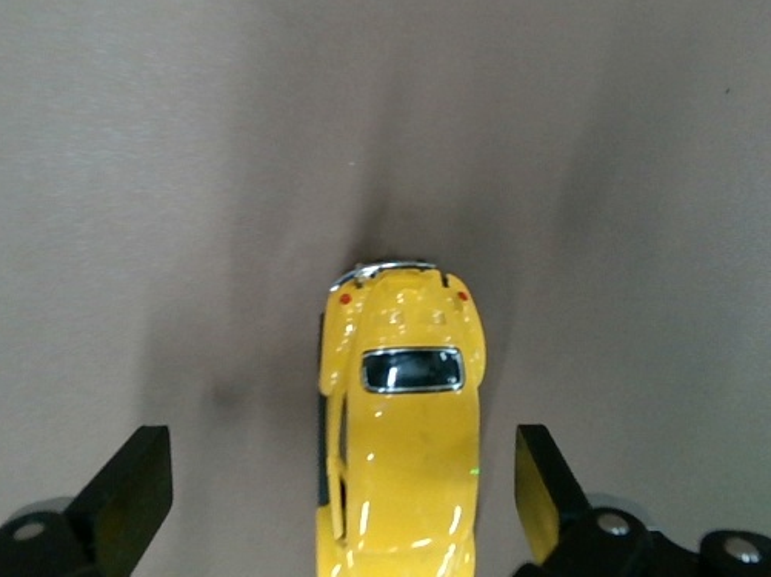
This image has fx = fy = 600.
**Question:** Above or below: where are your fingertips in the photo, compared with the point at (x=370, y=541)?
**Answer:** Above.

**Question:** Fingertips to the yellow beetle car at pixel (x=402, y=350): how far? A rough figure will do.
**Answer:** 0.04 metres.

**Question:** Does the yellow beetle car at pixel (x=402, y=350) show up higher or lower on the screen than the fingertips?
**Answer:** Higher.

